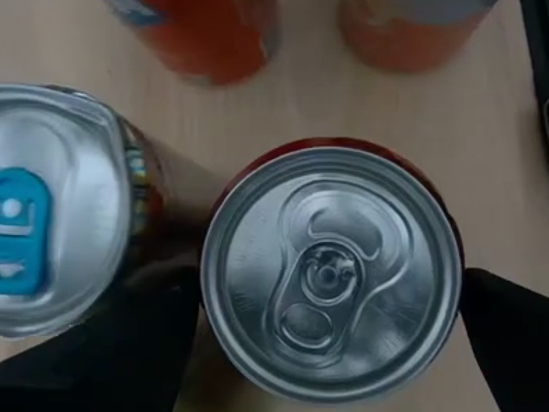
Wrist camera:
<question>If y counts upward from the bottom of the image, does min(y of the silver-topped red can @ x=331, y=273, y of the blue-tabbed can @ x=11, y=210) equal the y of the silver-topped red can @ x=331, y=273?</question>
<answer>Yes</answer>
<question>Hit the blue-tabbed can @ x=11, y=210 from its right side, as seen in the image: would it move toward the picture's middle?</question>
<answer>No</answer>
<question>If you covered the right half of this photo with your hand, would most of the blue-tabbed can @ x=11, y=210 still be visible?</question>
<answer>Yes</answer>
